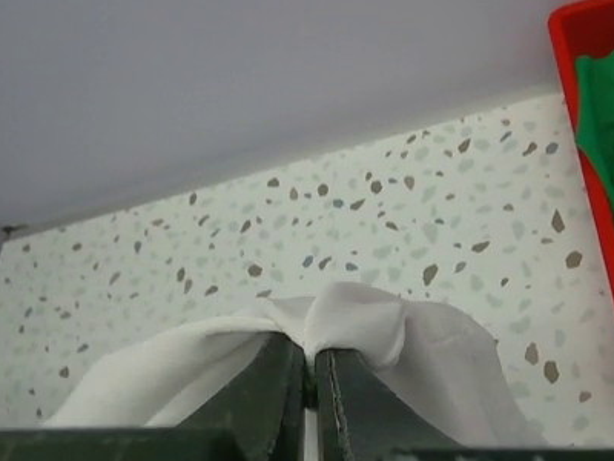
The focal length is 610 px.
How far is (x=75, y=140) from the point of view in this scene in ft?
2.705

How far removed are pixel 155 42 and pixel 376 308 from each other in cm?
60.8

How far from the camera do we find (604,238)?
1.603 ft

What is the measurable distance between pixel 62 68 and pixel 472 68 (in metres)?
0.476

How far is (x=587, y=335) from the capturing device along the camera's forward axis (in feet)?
1.740

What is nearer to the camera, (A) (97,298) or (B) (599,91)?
(B) (599,91)

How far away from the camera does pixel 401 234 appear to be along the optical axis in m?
0.670

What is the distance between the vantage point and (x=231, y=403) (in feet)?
0.289

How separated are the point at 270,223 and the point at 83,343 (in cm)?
30.1

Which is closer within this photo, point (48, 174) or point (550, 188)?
point (550, 188)

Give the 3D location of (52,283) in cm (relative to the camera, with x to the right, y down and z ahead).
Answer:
(-37.5, 7.9, 89.2)

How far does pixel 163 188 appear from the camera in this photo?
886 millimetres

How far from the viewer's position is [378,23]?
2.123 feet

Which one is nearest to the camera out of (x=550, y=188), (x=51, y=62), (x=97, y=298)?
(x=550, y=188)

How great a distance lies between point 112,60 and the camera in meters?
0.702

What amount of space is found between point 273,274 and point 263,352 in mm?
607

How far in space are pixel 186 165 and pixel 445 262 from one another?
0.411 meters

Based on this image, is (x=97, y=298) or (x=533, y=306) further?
(x=97, y=298)

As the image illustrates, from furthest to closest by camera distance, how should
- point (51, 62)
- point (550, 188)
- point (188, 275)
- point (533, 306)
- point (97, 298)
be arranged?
1. point (97, 298)
2. point (188, 275)
3. point (51, 62)
4. point (550, 188)
5. point (533, 306)

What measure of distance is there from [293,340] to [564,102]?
63.4 centimetres

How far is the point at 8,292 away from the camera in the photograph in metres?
0.928

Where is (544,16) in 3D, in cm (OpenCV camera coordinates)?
(24.9, -22.5, 63.5)

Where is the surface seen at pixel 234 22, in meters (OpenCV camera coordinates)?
(-0.078, -0.221, 0.651)
